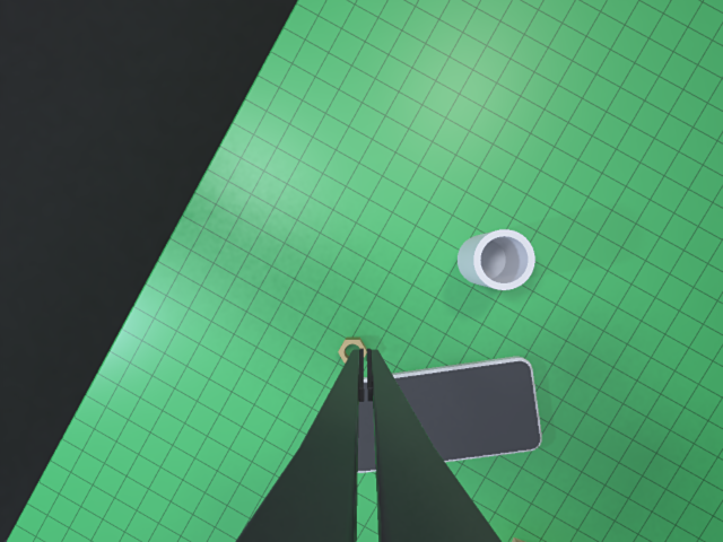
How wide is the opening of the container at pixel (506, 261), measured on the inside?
0.031m
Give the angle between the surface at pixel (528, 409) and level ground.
0 deg
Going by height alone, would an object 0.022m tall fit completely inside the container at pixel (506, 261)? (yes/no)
yes
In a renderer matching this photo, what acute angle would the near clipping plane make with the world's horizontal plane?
2 deg
